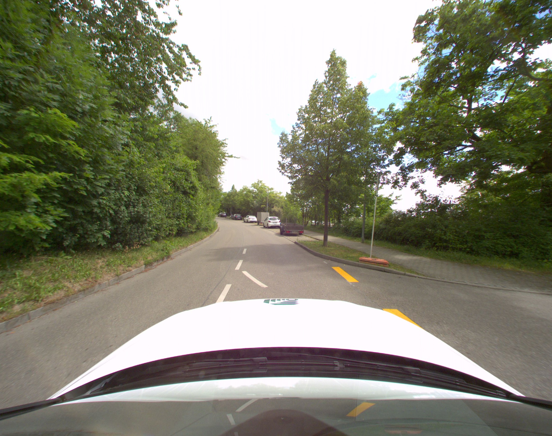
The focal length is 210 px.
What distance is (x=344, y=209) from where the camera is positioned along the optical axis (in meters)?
20.9

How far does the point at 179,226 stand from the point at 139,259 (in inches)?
165

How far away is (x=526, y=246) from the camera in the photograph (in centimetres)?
741

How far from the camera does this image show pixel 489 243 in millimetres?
7774

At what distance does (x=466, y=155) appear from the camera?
25.4ft

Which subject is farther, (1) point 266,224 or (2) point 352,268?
(1) point 266,224

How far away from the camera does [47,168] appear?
13.6ft

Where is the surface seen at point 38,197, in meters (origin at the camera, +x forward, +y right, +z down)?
(3.94, -4.37, -0.37)

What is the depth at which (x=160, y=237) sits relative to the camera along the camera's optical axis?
925 cm

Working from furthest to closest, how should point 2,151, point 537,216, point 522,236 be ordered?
point 537,216 > point 522,236 > point 2,151

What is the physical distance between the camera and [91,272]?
16.1ft

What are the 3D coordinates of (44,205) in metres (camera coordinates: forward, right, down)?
(4.30, -4.64, -0.25)

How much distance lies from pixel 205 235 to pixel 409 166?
1359cm

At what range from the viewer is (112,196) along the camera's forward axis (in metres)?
5.71

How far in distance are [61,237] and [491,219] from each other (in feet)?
45.9

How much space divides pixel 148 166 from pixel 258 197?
44.7m

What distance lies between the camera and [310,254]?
345 inches

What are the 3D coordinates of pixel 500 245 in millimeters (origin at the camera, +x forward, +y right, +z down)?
(7694, 8250, 996)

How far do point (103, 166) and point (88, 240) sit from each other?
6.42 feet

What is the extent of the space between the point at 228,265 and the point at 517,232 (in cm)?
1030

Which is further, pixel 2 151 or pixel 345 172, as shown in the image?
pixel 345 172

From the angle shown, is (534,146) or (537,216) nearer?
(534,146)

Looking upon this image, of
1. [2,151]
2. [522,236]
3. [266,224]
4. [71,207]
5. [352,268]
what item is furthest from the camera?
[266,224]
